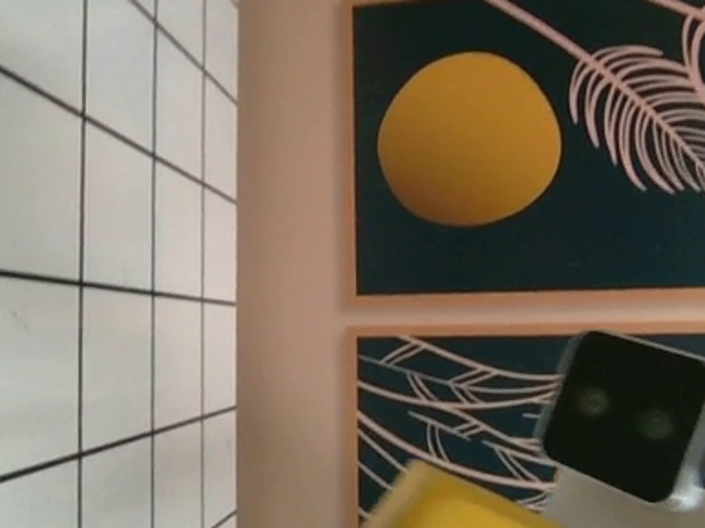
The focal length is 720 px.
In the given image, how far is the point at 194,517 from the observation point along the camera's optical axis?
1.888ft

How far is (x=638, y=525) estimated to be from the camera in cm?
19.8

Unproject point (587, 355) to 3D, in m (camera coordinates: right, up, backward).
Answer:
(0.068, -0.027, -0.215)

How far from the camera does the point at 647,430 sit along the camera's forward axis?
0.655ft

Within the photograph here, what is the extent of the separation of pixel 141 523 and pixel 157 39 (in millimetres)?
351

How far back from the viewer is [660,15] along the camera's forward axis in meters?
0.72

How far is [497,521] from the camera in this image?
0.13 meters

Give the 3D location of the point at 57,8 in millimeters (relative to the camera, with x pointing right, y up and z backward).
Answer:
(-166, 144, -402)

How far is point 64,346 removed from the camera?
0.40 m

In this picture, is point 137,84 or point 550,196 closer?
point 137,84

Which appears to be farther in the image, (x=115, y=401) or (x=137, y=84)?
(x=137, y=84)

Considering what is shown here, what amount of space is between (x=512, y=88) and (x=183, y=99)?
33.7 centimetres

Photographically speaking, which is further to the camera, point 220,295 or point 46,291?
point 220,295

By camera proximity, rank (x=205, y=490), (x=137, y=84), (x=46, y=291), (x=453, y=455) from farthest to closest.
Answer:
(x=453, y=455) → (x=205, y=490) → (x=137, y=84) → (x=46, y=291)

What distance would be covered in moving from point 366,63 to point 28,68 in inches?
17.72

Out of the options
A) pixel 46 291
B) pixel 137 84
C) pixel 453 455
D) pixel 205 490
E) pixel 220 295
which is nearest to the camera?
pixel 46 291

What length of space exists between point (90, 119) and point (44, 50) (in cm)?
5.5

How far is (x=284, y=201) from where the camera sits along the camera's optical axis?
76.1 centimetres

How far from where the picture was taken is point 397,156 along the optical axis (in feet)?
2.47

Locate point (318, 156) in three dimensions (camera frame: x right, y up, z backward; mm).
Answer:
(-37, 112, -764)

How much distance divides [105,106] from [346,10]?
15.52 inches

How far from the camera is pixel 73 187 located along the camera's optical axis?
0.41 metres

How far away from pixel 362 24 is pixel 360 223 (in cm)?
21.1
